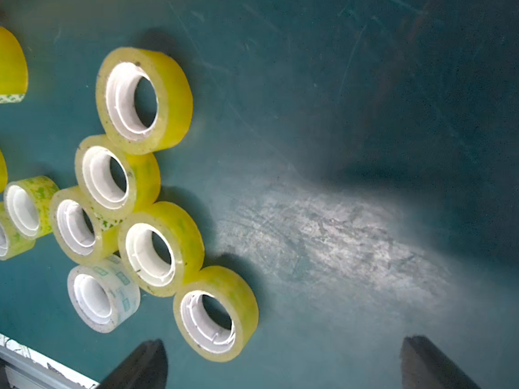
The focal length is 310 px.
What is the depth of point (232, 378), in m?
0.19
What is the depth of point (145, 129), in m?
0.16
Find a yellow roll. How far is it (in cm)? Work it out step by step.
Position in the image: (218, 343)
Edges: (186, 341), (248, 286)
Size in the image = √((248 − 186)² + (341 − 286)²) = 83 px
Actual size ≈ 4.9 cm
Depth = focal length × actual size ÷ size in the image = 310 × 4.9 ÷ 83 = 18.3 cm
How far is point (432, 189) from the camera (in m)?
0.12
